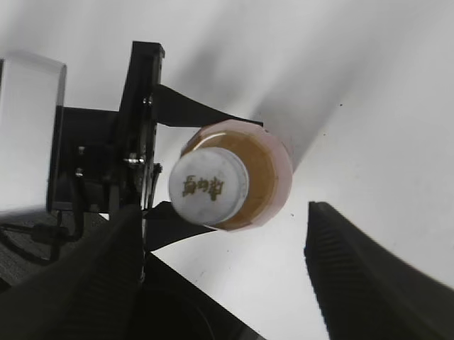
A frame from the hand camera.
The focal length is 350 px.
Quick one: in the hand's frame, is the bottle up or down from the tool line, and how far?
up by 1.0 cm

gap between jaw tips and the white cap?
A. 2.1 cm
B. 4.6 cm
A.

From the fingertips, how far forward (along the gripper axis) is the bottle?
A. 3.0 cm
B. 4.9 cm
C. 7.8 cm
D. 1.9 cm
D.

